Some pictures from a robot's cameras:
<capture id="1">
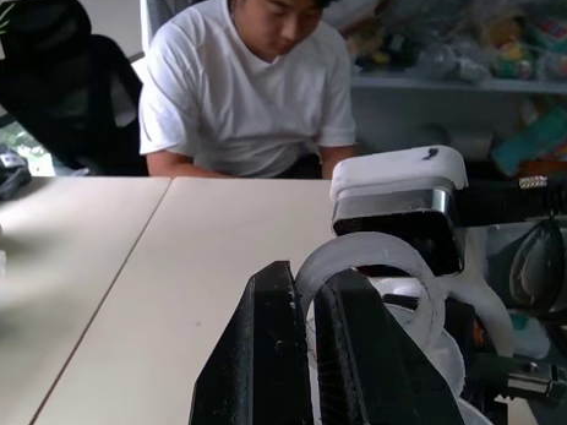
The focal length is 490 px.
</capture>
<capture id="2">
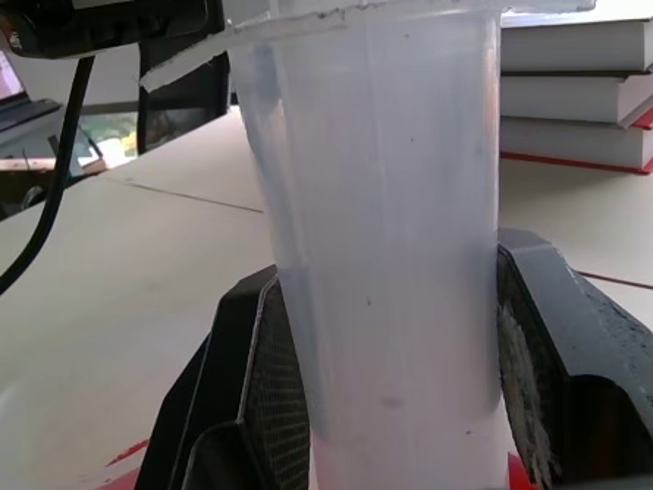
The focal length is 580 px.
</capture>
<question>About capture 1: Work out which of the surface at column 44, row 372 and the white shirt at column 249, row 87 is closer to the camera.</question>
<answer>the surface at column 44, row 372</answer>
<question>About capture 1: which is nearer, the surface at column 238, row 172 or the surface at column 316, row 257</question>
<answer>the surface at column 316, row 257</answer>
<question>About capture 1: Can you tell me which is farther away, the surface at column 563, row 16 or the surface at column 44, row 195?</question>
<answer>the surface at column 563, row 16</answer>
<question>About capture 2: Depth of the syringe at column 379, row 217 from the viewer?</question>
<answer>76 mm</answer>
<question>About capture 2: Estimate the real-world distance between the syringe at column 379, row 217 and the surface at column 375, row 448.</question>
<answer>38 mm</answer>
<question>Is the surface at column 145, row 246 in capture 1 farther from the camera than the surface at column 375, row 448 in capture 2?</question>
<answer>yes</answer>
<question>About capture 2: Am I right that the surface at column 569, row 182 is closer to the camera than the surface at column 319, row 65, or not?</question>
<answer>no</answer>
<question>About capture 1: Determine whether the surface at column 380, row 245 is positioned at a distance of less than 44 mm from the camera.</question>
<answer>no</answer>
